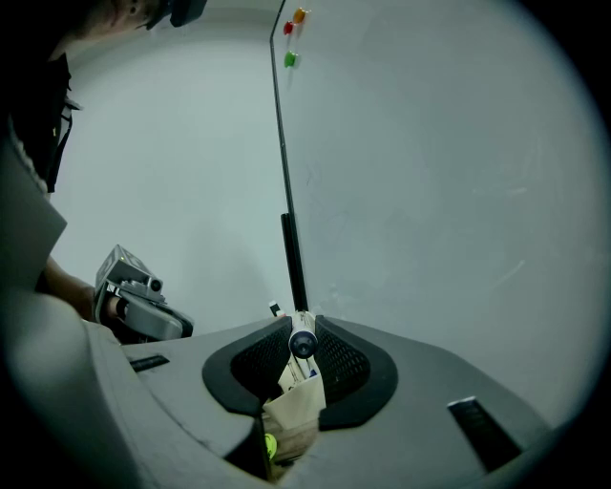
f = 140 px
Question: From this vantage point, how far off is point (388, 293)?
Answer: 7.6 centimeters

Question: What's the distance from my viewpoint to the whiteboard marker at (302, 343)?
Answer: 9.1 centimeters

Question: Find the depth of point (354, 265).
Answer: 10.2 centimeters

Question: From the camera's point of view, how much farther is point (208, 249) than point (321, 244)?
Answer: 19.0 centimeters

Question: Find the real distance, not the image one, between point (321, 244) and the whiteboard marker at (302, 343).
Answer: 9.2 centimeters

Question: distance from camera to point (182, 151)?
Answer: 42.5 centimeters

